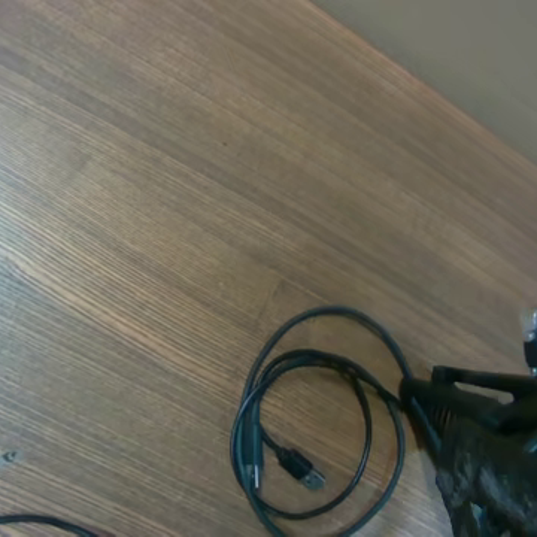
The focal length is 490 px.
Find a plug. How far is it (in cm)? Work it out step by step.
Position in the image: (293, 461)
Edges: (280, 449), (319, 488)
Span in the image = √((319 - 280)² + (488 - 449)²) = 55 px
Actual span ≈ 3.7 cm
Distance = focal length × actual span / span in the image = 490 × 3.7 / 55 = 33.0 cm
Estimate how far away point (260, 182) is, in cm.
38.4
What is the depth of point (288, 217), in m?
0.381
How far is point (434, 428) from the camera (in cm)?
32.5
